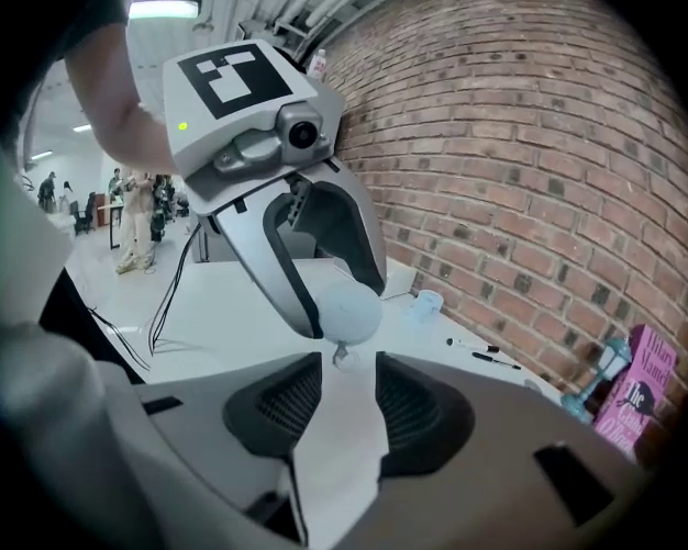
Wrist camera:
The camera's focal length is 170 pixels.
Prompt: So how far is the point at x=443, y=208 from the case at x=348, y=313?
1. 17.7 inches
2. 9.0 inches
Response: 1. 17.7 inches

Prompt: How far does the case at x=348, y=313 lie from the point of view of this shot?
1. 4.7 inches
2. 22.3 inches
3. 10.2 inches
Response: 1. 4.7 inches

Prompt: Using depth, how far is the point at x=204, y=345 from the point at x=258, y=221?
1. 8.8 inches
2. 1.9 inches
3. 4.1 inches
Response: 1. 8.8 inches

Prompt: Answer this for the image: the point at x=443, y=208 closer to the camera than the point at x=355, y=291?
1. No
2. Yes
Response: 1. No

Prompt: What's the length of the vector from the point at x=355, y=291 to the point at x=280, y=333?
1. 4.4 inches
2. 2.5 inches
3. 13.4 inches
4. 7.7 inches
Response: 4. 7.7 inches

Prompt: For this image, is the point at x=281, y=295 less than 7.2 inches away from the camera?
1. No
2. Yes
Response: 2. Yes

